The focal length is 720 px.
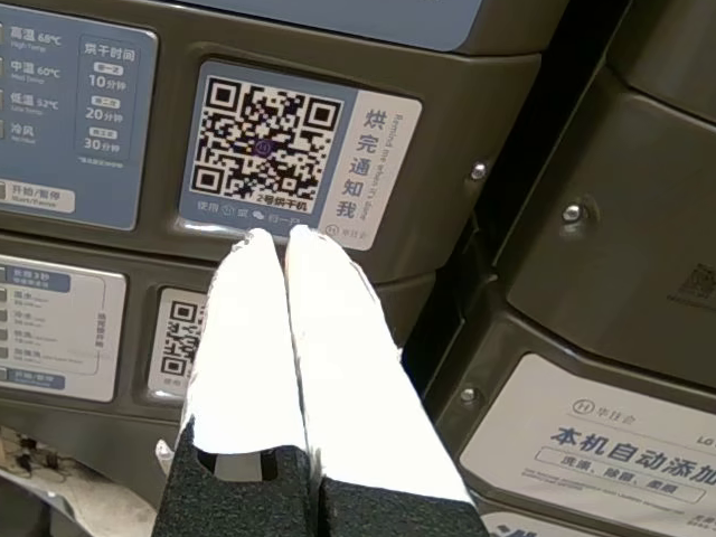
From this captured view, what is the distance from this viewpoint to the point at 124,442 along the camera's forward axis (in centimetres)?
48.0

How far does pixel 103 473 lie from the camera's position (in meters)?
0.501

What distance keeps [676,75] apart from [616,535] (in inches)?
12.20

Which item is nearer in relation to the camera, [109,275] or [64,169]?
[64,169]

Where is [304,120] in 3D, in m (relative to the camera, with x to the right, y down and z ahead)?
(-0.026, -0.069, 0.341)

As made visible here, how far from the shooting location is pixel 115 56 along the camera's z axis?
306 mm

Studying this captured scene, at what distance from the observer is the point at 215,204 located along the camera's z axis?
366mm

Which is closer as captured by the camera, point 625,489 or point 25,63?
point 25,63

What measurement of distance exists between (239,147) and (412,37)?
92 millimetres

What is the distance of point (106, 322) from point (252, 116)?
15.6 centimetres

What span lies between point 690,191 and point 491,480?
0.738 ft

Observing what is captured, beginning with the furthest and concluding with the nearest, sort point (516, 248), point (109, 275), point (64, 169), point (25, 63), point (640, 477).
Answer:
point (640, 477) → point (516, 248) → point (109, 275) → point (64, 169) → point (25, 63)

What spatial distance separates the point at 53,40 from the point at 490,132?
0.694 feet

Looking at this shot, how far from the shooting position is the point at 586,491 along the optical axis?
490 mm

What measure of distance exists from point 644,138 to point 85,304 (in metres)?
0.295

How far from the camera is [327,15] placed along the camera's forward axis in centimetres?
31.0

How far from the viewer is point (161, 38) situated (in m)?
0.305

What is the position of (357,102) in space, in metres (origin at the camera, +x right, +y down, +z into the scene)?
(-0.002, -0.076, 0.339)

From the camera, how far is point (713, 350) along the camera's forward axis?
0.414 meters

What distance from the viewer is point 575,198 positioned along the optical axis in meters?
0.391

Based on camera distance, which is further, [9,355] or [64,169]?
[9,355]

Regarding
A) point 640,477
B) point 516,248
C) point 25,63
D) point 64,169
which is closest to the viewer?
point 25,63

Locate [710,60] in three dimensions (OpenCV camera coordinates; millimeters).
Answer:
(144, -86, 335)
